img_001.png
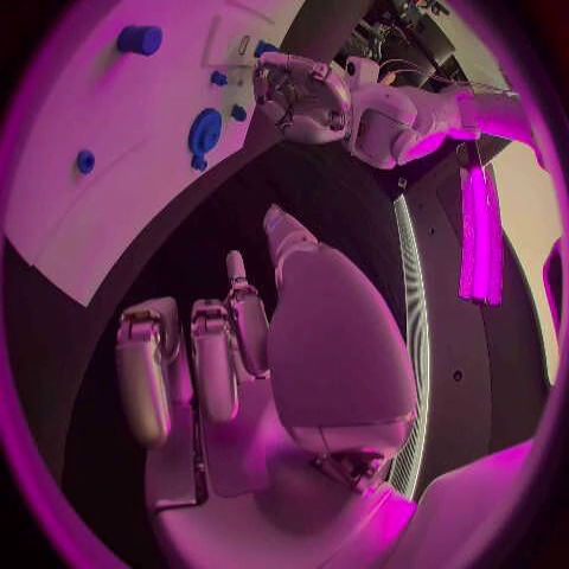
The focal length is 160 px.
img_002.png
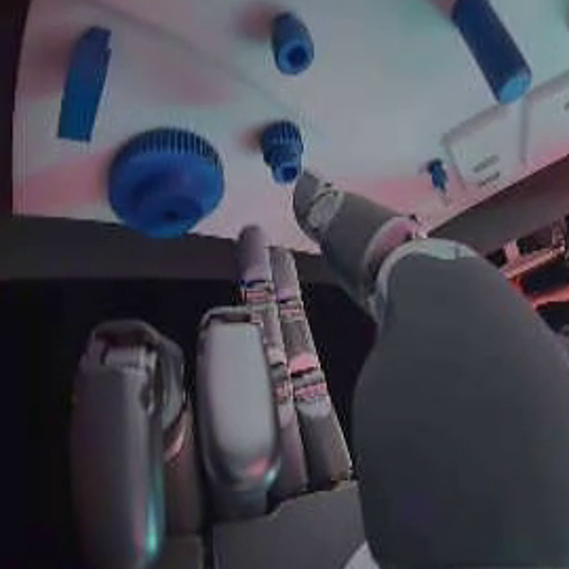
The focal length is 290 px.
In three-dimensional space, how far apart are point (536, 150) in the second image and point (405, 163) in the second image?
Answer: about 144 millimetres
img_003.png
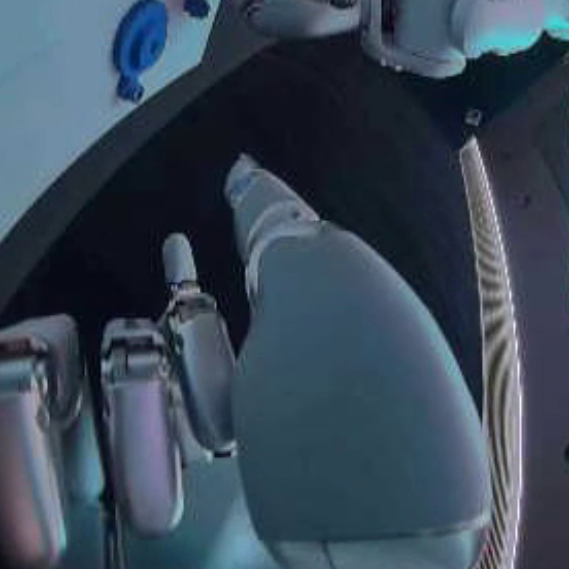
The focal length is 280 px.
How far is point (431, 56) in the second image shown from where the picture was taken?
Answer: about 104 millimetres
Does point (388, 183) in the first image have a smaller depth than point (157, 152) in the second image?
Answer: no
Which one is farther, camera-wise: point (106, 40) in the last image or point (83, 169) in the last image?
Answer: point (83, 169) in the last image
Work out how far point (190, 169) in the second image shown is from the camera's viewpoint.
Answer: about 137 millimetres
